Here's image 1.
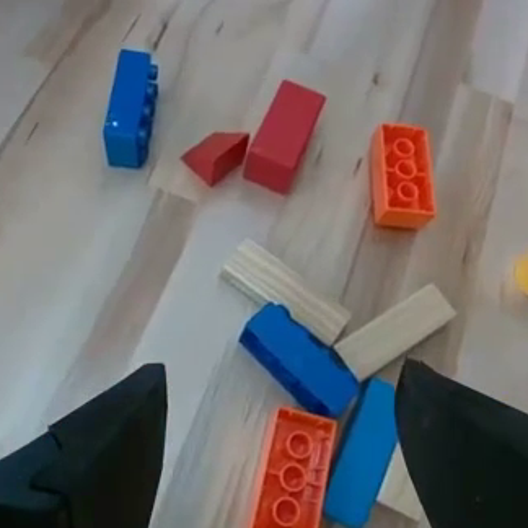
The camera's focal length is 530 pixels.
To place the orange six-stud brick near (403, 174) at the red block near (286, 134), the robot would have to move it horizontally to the left in the image.
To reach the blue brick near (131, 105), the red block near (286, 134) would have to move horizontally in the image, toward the left.
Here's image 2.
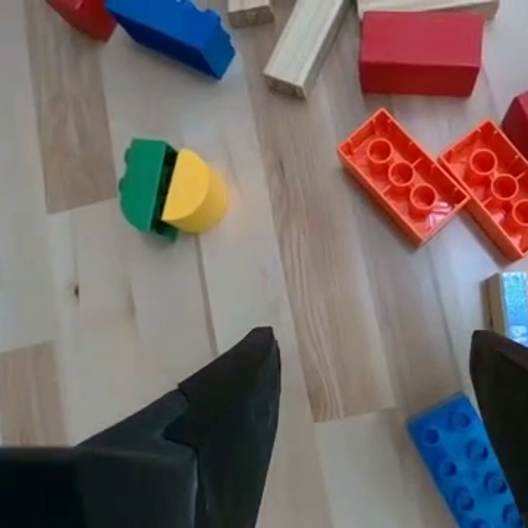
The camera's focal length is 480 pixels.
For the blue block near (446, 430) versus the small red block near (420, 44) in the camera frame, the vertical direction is down.
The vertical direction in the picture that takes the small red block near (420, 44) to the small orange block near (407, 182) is down.
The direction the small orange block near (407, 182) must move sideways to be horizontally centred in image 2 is left.
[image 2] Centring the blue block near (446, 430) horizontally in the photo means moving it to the left.
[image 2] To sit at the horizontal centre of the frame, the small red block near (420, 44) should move left.
